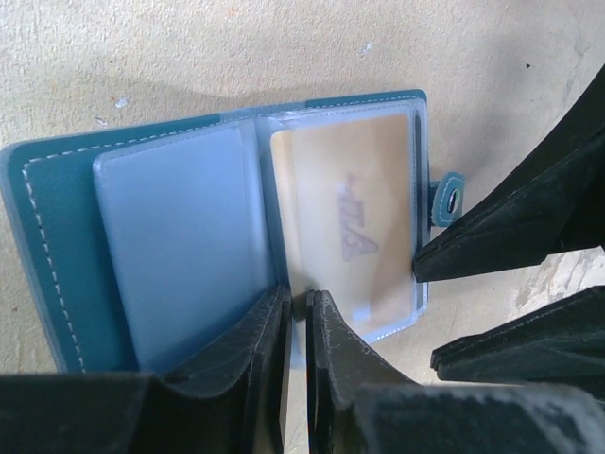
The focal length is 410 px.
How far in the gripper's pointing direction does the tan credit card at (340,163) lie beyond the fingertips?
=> ~27 millimeters
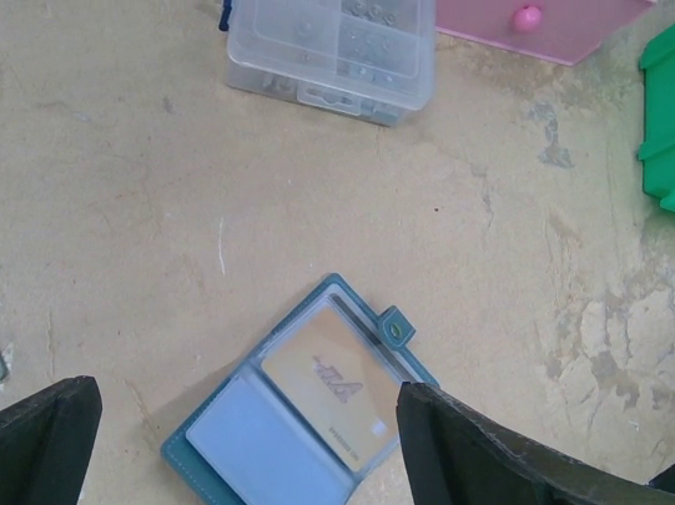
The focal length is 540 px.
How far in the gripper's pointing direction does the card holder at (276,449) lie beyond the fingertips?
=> ~58 millimeters
